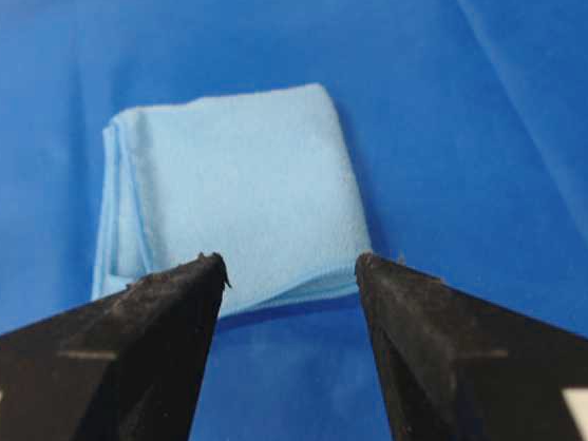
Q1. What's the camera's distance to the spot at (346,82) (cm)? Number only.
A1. 46.8

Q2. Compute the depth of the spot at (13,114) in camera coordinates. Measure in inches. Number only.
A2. 18.7

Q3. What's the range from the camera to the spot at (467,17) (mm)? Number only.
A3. 497

